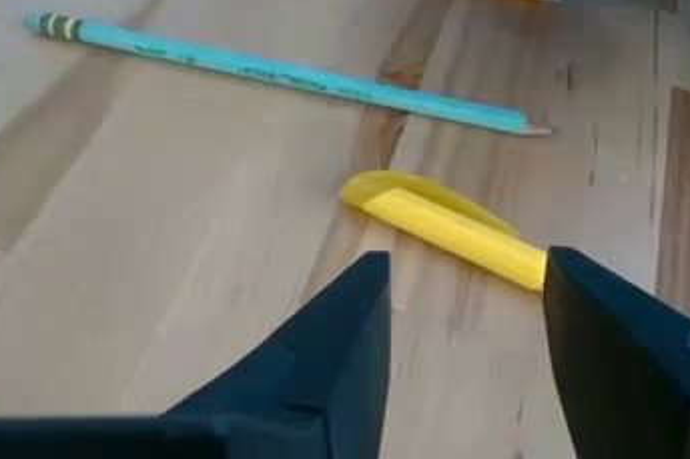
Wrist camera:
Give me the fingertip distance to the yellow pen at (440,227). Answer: 3.1 in
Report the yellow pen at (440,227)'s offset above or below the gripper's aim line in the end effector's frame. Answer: down by 1.1 in
